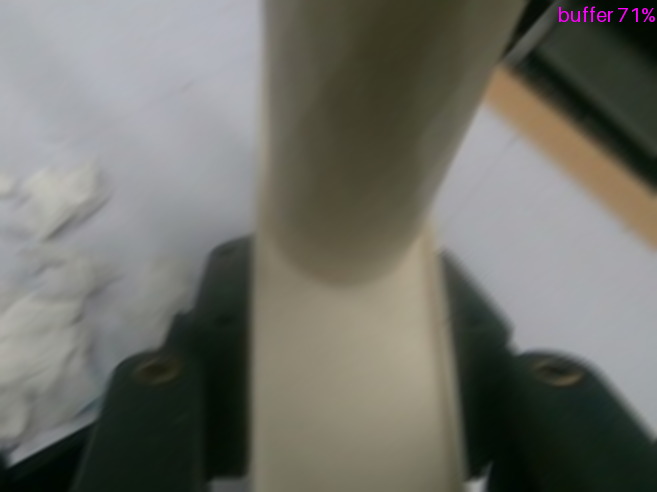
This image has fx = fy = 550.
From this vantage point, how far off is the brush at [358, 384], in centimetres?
Around 7.7 centimetres.
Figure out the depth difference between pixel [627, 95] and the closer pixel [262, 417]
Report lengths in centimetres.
About 136.7 centimetres.
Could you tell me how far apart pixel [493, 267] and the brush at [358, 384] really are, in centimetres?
About 19.0 centimetres.
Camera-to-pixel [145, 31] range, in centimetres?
It's roughly 23.8 centimetres from the lens.
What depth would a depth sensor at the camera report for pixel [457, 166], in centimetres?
Approximately 28.4 centimetres.
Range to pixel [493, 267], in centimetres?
Around 25.4 centimetres.
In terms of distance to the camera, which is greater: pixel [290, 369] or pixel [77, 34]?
That would be pixel [77, 34].
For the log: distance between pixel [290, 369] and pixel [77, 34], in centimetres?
My estimate is 20.1 centimetres.
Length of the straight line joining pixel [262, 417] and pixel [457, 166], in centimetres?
Somewhere around 23.2 centimetres.
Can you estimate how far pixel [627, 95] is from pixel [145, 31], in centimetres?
Best guess: 147.8 centimetres.
